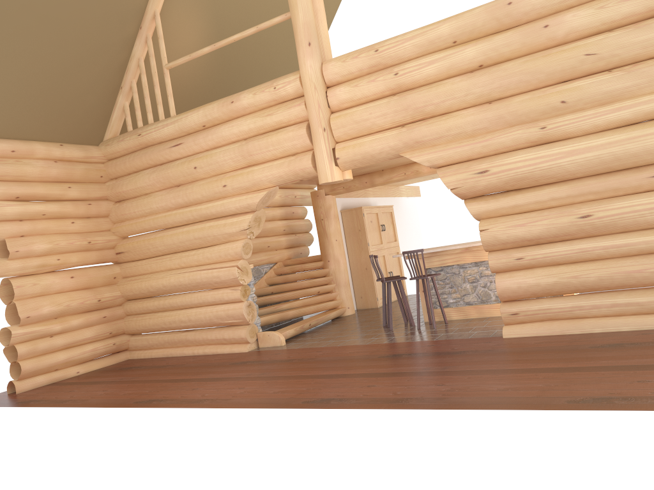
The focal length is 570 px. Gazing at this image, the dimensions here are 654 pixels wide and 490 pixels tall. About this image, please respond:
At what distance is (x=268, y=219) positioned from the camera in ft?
43.3

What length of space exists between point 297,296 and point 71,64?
629 cm

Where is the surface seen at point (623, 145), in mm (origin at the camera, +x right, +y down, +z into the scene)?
(3551, -1196, 6779)

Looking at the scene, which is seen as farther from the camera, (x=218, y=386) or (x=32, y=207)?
(x=32, y=207)

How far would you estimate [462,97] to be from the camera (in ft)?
25.6

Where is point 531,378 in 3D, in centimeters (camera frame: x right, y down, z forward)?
(201, 131, 557)

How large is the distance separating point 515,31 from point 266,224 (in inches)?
283

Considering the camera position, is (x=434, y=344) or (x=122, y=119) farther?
(x=122, y=119)

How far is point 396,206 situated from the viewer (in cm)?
1660

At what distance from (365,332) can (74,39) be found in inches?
286

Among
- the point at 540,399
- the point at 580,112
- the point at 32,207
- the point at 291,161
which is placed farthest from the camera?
the point at 32,207

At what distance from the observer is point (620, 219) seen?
22.6ft

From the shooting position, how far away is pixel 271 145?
9.41m

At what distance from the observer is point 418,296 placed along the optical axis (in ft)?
31.1

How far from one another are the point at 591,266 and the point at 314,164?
14.2 feet

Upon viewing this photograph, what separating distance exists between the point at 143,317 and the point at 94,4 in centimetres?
583

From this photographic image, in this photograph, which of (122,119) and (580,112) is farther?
(122,119)

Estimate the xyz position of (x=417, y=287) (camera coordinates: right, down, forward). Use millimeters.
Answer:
(1512, 711, 9479)

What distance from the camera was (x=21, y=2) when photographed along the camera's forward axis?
8.92 meters

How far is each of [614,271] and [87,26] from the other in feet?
30.6

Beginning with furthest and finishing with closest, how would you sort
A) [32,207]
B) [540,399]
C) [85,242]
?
1. [85,242]
2. [32,207]
3. [540,399]

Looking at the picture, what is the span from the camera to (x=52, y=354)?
33.3ft

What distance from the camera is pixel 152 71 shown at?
10.9 meters
